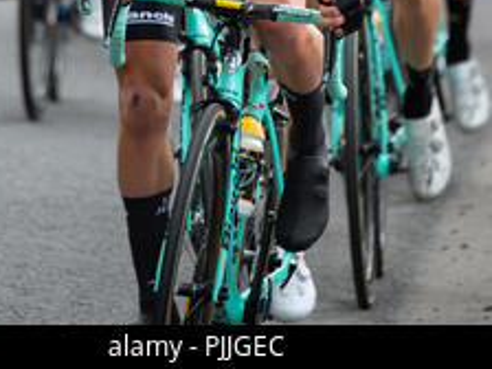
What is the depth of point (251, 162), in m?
11.047
